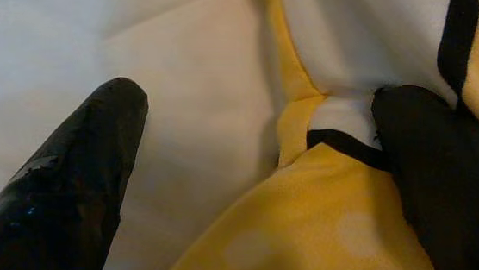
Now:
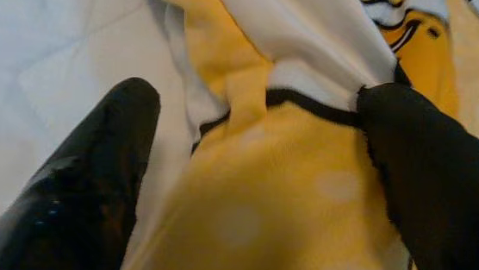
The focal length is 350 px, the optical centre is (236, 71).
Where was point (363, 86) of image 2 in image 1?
moved
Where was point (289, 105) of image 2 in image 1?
moved
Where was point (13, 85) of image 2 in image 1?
[97, 52]
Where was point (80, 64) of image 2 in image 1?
[170, 38]
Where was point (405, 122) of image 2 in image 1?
on the gripper
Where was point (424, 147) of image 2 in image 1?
on the gripper
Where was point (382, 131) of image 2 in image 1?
on the gripper
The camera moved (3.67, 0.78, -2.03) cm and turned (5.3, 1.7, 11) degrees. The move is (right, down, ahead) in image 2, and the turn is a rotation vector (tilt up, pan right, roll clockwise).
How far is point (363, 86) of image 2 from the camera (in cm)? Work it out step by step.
In image 1: it moved, so can't triangulate
Estimated depth ≈ 11.0 cm
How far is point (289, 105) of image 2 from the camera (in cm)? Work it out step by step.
In image 1: it moved, so can't triangulate
Estimated depth ≈ 10.5 cm
